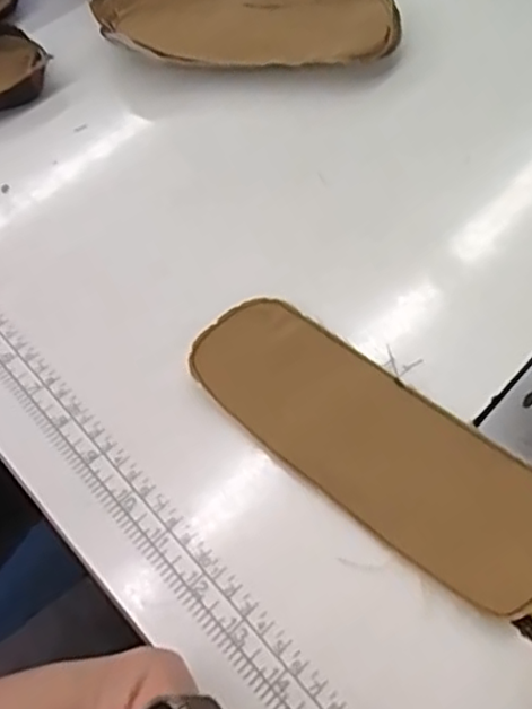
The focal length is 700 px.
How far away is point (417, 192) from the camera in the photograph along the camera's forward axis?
1.437ft

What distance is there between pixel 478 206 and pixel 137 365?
0.814ft

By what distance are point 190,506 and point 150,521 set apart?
0.74 inches

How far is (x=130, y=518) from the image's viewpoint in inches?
13.14

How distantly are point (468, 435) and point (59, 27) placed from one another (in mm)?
417

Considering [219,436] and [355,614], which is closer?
[355,614]

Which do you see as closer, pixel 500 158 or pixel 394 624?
pixel 394 624

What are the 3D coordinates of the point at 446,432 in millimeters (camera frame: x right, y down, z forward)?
(85, 36, 337)

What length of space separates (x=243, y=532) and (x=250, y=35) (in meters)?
0.331

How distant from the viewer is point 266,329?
372 millimetres

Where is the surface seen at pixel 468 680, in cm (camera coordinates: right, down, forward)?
(8.0, 12.6, 29.4)

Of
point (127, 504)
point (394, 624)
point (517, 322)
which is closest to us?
point (394, 624)

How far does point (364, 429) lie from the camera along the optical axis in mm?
341

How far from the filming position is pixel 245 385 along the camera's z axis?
35.8 centimetres

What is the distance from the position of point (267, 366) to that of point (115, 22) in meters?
0.283

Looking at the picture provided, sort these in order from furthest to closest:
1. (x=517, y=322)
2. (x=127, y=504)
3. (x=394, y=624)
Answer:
(x=517, y=322) → (x=127, y=504) → (x=394, y=624)

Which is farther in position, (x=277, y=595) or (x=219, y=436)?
(x=219, y=436)

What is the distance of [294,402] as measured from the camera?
0.352 m

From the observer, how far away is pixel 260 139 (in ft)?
1.393

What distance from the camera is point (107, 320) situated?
37.8 cm

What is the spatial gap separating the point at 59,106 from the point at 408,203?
248mm

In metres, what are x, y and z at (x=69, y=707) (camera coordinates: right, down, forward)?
(-0.063, 0.113, 0.245)

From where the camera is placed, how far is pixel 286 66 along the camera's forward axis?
45.5cm
